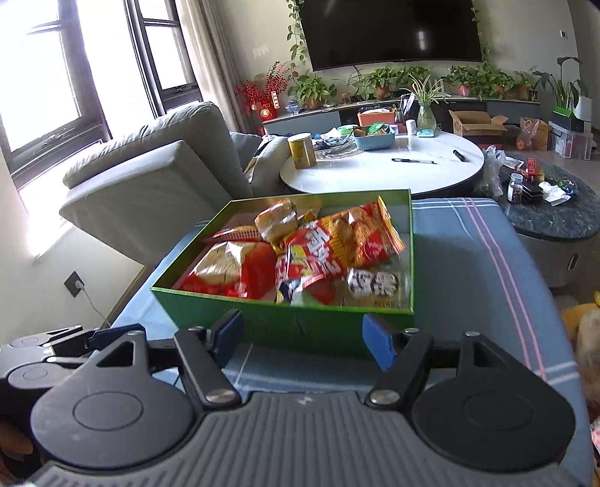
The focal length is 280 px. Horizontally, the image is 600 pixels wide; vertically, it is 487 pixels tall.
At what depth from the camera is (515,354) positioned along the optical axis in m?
0.185

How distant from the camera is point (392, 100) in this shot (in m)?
1.942

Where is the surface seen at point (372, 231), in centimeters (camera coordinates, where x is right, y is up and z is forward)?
(6.9, 1.8, 27.0)

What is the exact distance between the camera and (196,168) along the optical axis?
568 millimetres

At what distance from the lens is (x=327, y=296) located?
23.5cm

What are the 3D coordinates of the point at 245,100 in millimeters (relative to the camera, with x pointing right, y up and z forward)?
(-512, 1329, 2187)

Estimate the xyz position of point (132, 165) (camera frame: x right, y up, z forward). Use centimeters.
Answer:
(-39.7, 19.7, 53.7)

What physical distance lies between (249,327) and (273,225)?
0.115m

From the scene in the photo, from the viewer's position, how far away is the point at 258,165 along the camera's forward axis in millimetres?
881

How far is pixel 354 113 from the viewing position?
2.122 metres

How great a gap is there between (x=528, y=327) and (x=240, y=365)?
0.292 meters

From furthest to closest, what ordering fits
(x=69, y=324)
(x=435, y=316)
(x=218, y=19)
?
(x=218, y=19) → (x=69, y=324) → (x=435, y=316)

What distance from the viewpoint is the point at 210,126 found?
58.3cm

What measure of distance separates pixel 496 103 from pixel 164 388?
2710 millimetres

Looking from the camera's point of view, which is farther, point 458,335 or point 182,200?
point 182,200

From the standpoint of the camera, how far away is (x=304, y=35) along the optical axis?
6.097 feet

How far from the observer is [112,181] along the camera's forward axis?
537mm

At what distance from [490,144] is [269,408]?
2.391 m

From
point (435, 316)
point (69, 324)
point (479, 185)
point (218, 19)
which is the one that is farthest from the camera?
point (218, 19)

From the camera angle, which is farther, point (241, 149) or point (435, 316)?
point (241, 149)

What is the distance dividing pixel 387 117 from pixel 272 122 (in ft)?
4.574

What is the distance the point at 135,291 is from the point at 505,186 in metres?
1.669

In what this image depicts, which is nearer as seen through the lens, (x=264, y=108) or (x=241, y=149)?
(x=241, y=149)
